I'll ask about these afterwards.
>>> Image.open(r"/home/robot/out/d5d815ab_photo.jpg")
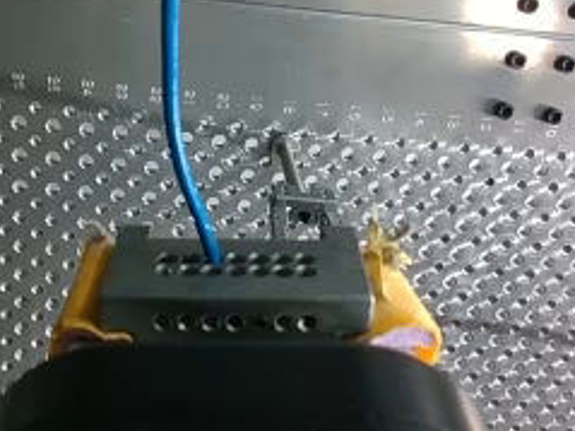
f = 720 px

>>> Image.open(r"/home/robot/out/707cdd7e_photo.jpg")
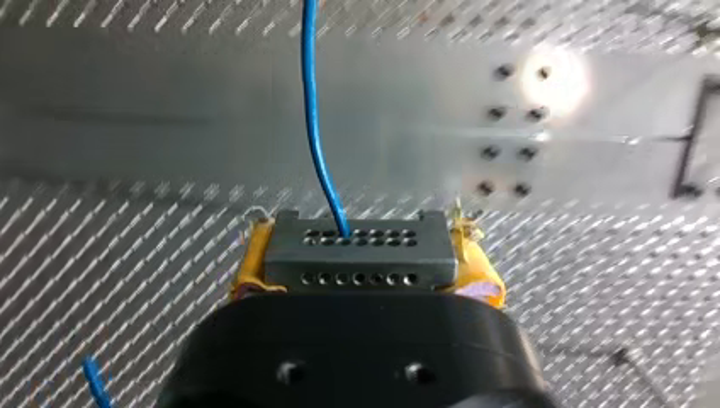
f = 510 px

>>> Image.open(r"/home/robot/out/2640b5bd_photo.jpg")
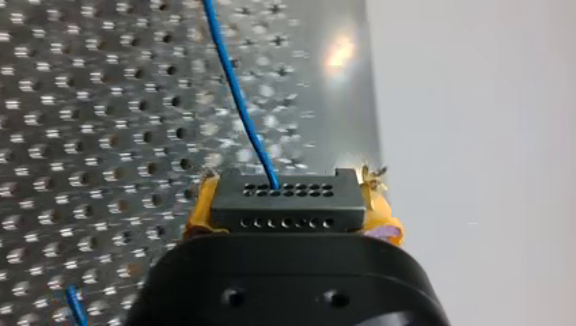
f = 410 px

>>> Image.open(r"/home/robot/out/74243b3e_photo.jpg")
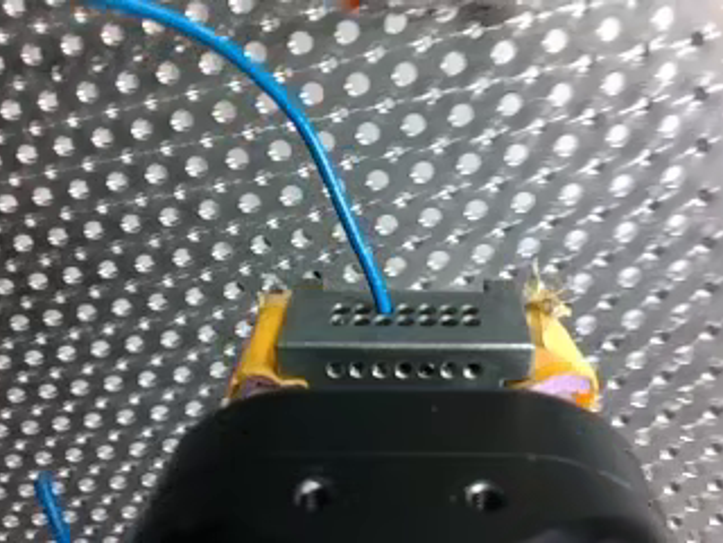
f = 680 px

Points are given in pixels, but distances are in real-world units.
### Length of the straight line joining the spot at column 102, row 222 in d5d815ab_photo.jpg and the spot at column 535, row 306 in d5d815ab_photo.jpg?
0.307 metres

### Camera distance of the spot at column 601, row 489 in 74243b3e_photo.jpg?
0.073 metres

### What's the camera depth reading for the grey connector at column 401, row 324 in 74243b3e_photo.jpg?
0.113 metres

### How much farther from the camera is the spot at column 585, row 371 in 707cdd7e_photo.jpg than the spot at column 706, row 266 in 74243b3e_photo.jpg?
0.208 metres

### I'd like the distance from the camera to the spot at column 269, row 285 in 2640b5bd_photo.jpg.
0.075 metres

